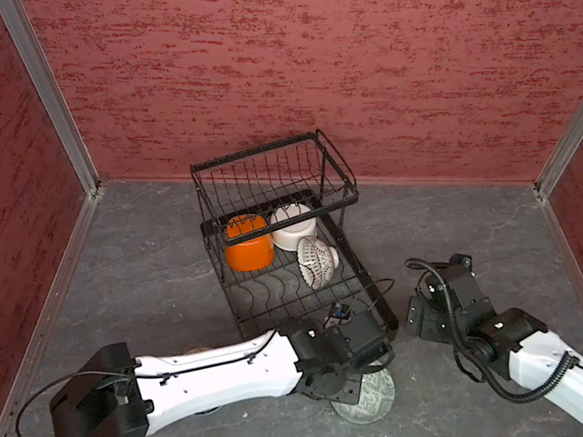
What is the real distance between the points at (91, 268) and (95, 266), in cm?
1.1
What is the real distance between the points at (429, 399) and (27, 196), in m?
0.901
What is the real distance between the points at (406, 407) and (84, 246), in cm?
80.1
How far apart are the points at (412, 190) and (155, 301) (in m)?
0.689
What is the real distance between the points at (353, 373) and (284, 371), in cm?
22.3
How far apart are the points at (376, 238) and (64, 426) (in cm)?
80.6
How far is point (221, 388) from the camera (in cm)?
49.3
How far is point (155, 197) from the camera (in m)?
1.215
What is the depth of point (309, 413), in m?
0.864
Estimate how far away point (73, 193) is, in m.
1.198
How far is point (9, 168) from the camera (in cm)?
93.3
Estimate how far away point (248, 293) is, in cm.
100.2
